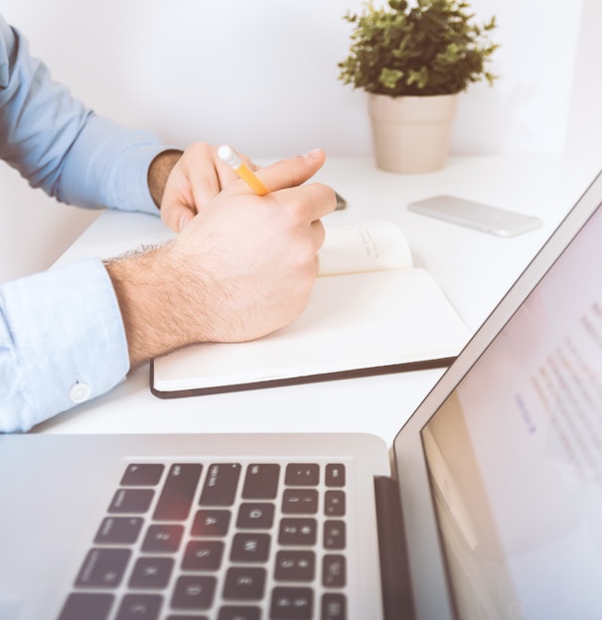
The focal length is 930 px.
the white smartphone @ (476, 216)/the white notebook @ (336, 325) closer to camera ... The white notebook
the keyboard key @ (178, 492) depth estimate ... 18 in
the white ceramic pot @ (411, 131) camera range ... 35 in
